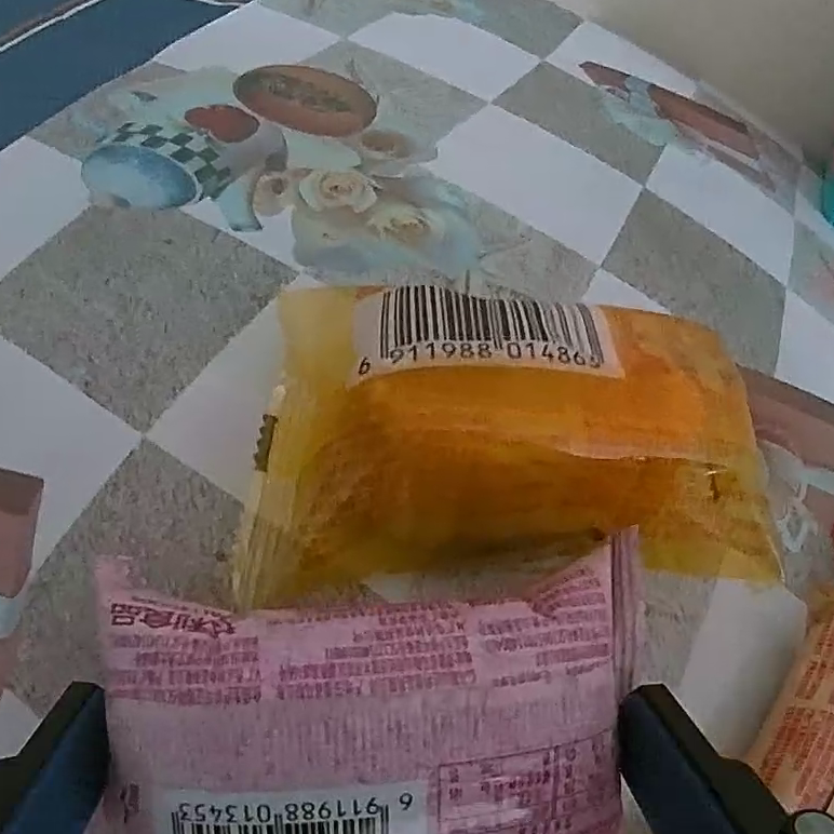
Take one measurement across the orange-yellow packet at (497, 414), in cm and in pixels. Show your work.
True size: about 4.9 cm
Opposite edges: (492, 298), (505, 552)
Size in pixels = sqrt((505 - 492)^2 + (552 - 298)^2) = 254 px
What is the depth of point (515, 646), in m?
0.103
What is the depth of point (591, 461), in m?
0.109
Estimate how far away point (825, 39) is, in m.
0.206
